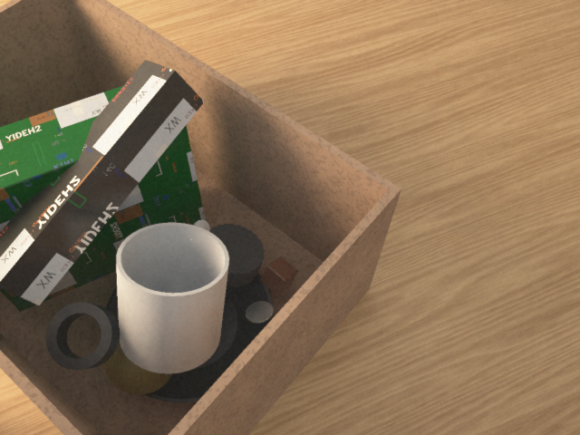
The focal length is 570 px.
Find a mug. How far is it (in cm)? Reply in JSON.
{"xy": [171, 317], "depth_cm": 38.5}
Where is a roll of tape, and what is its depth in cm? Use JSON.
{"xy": [61, 330], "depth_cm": 41.3}
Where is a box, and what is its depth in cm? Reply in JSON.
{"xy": [94, 180], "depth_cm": 40.2}
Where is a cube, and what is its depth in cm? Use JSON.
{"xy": [278, 275], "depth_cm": 51.0}
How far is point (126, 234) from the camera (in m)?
0.514
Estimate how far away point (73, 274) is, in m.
0.523
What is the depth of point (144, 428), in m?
0.478
